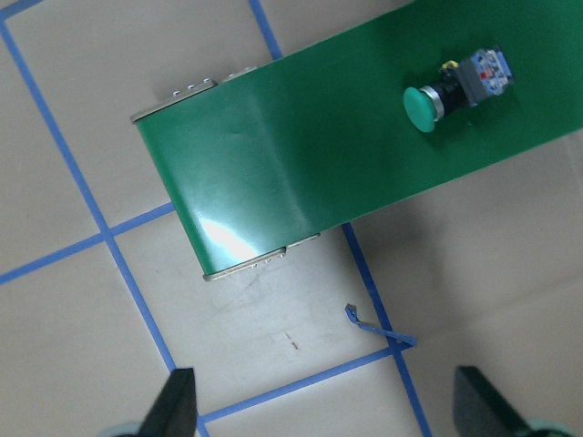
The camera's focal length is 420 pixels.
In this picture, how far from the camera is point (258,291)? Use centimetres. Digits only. 46.4
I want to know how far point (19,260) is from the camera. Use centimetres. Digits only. 46.2
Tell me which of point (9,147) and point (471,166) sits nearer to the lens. point (471,166)
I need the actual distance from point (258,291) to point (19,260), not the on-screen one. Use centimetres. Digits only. 26.5
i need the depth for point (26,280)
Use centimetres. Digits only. 46.5
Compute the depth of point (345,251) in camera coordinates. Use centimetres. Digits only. 45.4
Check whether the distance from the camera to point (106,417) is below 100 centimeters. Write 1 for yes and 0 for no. 1
